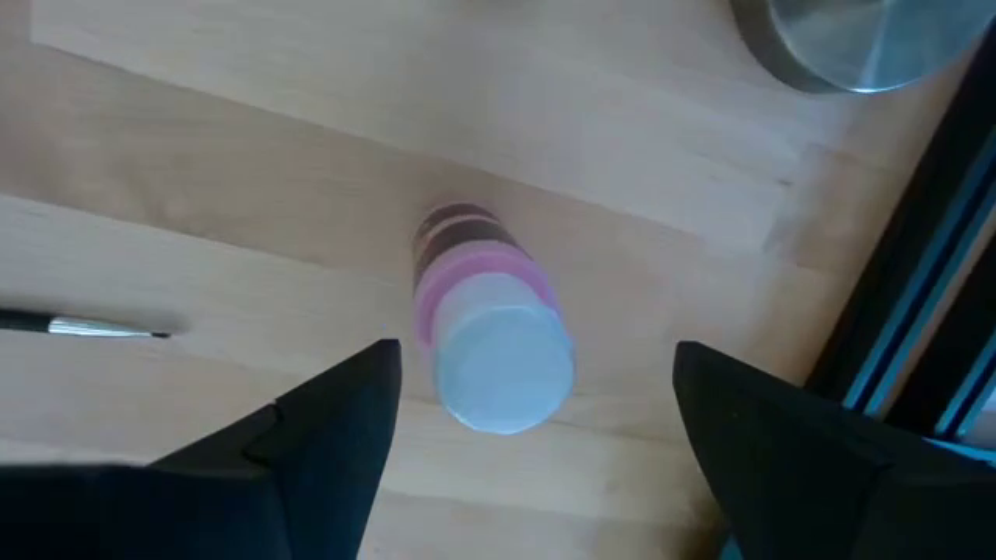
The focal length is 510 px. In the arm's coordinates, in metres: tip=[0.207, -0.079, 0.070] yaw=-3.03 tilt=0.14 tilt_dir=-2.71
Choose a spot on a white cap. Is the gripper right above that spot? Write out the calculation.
White cap: at (497, 357)
Going straight down, the gripper lands at: (544, 362)
Offset right in the picture ≈ -0.012 m
Offset up in the picture ≈ 0.009 m
Picture right, in the arm's axes = (cos(yaw), sin(yaw)) = (cos(-3.03), sin(-3.03)) = (-0.994, -0.111)
Picture up, in the arm's axes = (-sin(yaw), cos(yaw)) = (0.111, -0.994)
Move = offset right × picture right + offset up × picture up = -0.012 × (-0.994, -0.111) + 0.009 × (0.111, -0.994) = (0.013, -0.008) m
New position = tip + move = (0.207, -0.079) + (0.013, -0.008) = (0.220, -0.087) m
Length of the move = √(0.013² + (-0.008)²) = 0.015 m
Lined up (within 0.02 m)? 0.015 < 0.02, so yes
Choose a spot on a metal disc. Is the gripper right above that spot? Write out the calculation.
Metal disc: at (856, 38)
Going straight down, the gripper lands at: (544, 362)
Offset right in the picture ≈ 0.119 m
Offset up in the picture ≈ 0.075 m
Picture right, in the arm's axes = (cos(yaw), sin(yaw)) = (cos(-3.03), sin(-3.03)) = (-0.994, -0.111)
Picture up, in the arm's axes = (-sin(yaw), cos(yaw)) = (0.111, -0.994)
Move = offset right × picture right + offset up × picture up = 0.119 × (-0.994, -0.111) + 0.075 × (0.111, -0.994) = (-0.110, -0.088) m
New position = tip + move = (0.207, -0.079) + (-0.110, -0.088) = (0.097, -0.167) m
Length of the move = √((-0.110)² + (-0.088)²) = 0.141 m
Lined up (within 0.02 m)? 0.141 ≥ 0.02, so no
